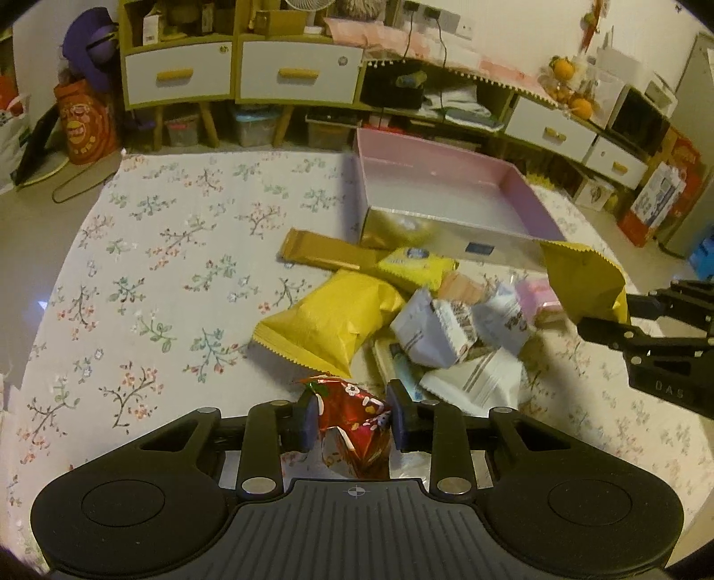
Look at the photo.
small red foil packet in frame	Yes.
pixel of the smaller yellow pack	(414, 263)
the surface at (479, 177) depth value	473 mm.
depth reading for the floral cloth near (147, 277)	261 mm.
the surface at (562, 84) to the surface at (387, 373) dist	1578 mm.
pixel of the long gold bar wrapper	(325, 254)
